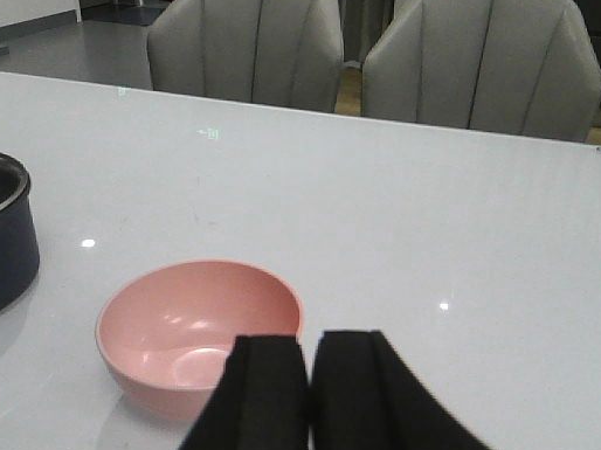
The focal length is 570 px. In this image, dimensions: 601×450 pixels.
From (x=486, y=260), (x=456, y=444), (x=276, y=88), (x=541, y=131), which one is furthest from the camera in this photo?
(x=276, y=88)

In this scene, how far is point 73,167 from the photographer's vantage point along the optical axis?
71.8 cm

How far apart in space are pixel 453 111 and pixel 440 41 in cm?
15.4

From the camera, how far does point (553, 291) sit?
0.532 metres

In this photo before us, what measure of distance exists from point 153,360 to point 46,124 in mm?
564

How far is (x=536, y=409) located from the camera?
40.6cm

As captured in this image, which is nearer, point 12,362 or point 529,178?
point 12,362

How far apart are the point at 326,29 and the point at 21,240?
3.174ft

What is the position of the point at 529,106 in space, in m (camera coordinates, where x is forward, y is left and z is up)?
(1.211, -0.476, 0.246)

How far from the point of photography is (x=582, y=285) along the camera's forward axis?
54.2 centimetres

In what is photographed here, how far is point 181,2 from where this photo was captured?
4.450ft

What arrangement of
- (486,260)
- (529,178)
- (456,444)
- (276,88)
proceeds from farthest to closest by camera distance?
(276,88), (529,178), (486,260), (456,444)

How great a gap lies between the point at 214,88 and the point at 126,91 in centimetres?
46.3

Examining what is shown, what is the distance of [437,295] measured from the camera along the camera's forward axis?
1.700 ft

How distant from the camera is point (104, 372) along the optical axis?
1.370 feet

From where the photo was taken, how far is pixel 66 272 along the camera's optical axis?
521 millimetres

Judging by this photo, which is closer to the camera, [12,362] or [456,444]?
[456,444]

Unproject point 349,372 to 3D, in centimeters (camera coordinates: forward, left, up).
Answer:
(10.4, -0.9, -2.7)

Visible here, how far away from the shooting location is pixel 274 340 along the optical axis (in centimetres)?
11.4

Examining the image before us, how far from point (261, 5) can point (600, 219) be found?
99.2 centimetres

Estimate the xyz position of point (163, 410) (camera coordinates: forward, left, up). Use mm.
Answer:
(349, 83, -112)

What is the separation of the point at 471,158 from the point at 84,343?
0.570 m

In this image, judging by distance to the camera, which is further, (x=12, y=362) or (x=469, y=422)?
(x=12, y=362)
